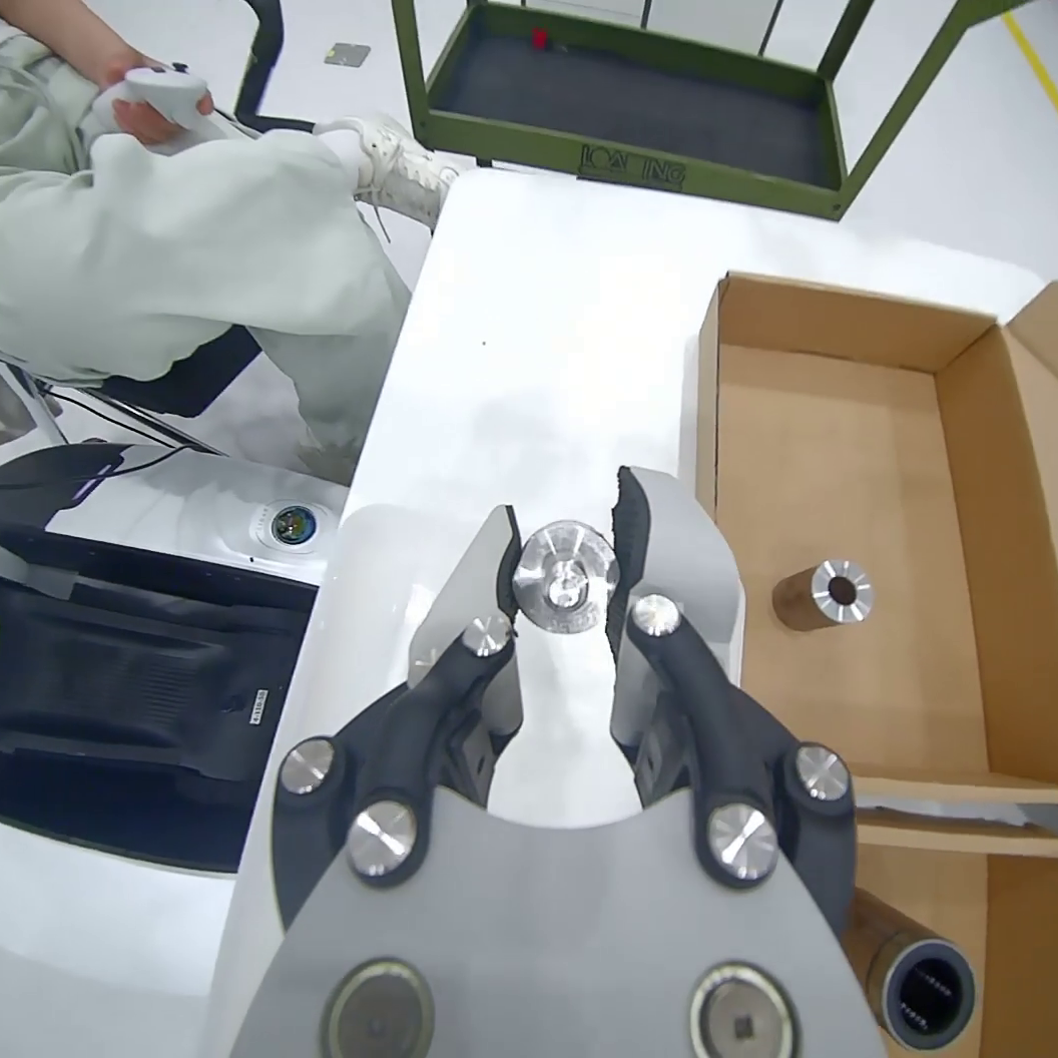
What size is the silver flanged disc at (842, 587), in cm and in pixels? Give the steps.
Physical span ~ 3.7 cm
Opposite edges: (842, 560), (842, 623)
Span in pixels = 623 - 560 = 63 px
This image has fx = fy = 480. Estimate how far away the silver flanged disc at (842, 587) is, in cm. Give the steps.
Distance = focal length * physical span / span in pixels = 480 * 3.7 / 63 = 28.2 cm
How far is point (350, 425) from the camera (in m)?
0.667
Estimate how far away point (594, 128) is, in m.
0.740
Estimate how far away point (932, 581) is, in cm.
33.1
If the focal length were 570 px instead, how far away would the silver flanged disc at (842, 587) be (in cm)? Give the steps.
Distance = focal length * physical span / span in pixels = 570 * 3.7 / 63 = 33.5 cm
